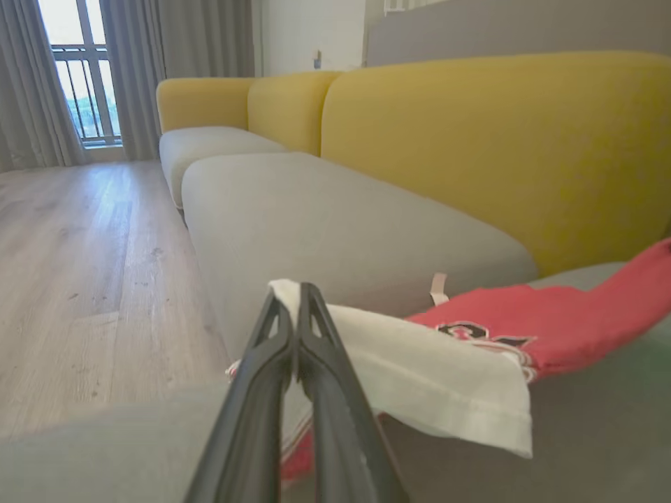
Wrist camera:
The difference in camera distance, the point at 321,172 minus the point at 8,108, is -1307 millimeters.
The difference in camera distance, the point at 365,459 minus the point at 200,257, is -808 millimeters.
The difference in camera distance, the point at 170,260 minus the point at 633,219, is 563 millimeters.
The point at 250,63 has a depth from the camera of 3144 millimeters.
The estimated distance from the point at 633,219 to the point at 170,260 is 1328 millimeters.
